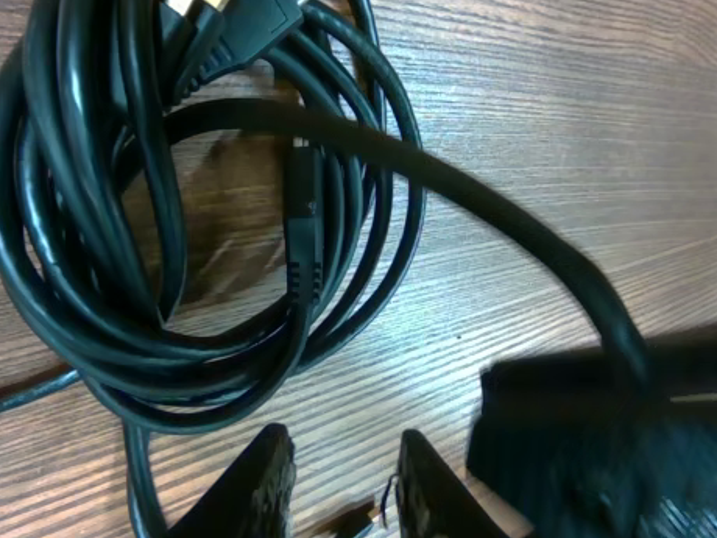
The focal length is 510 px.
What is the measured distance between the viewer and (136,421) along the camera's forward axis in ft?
0.421

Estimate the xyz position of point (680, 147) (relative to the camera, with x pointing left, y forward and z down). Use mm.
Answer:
(-196, 309, -74)

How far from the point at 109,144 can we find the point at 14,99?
1.8 centimetres

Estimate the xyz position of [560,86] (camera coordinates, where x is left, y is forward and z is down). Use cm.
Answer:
(-8.8, 22.1, -7.9)

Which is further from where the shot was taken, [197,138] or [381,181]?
[381,181]

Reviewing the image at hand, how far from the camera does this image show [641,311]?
1.200 ft

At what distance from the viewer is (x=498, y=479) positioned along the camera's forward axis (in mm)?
88

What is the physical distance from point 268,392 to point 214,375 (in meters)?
0.016

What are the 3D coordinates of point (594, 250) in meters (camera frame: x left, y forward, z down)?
(-0.135, 0.291, -0.011)

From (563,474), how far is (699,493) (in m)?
0.018

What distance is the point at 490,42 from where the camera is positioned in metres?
0.187

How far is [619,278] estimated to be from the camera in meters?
0.325

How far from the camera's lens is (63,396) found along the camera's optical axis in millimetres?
139

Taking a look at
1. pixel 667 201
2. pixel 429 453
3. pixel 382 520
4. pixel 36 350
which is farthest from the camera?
pixel 667 201

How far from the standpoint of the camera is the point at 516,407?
8.7cm

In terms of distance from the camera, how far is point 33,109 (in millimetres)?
87

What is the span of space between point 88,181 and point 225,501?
2.47 inches

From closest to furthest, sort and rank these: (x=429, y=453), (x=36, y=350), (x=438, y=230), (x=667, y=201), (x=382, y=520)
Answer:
(x=429, y=453)
(x=36, y=350)
(x=438, y=230)
(x=382, y=520)
(x=667, y=201)

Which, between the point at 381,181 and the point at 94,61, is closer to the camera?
the point at 94,61

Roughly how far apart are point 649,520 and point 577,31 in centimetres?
20.1

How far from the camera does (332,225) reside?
0.148 meters

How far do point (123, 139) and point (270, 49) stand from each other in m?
0.040

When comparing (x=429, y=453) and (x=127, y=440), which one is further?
(x=127, y=440)
